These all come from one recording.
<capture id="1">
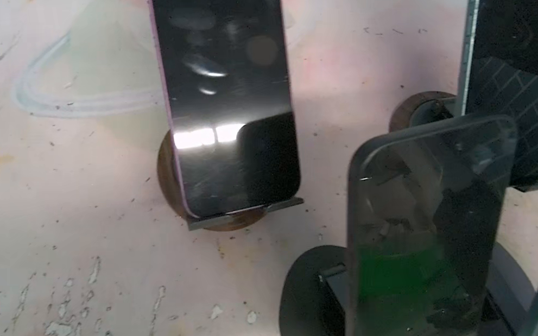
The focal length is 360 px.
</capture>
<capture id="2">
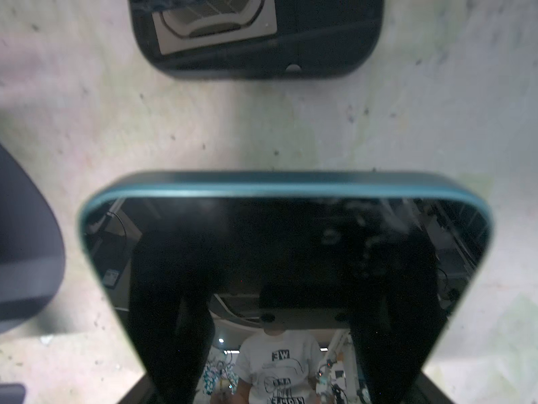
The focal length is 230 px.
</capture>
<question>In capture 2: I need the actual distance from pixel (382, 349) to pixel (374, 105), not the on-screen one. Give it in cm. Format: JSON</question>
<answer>{"estimate_cm": 7.3}</answer>
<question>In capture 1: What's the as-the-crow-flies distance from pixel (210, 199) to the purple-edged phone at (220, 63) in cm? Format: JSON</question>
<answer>{"estimate_cm": 7.0}</answer>
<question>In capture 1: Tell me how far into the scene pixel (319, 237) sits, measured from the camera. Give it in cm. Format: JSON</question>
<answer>{"estimate_cm": 26.4}</answer>
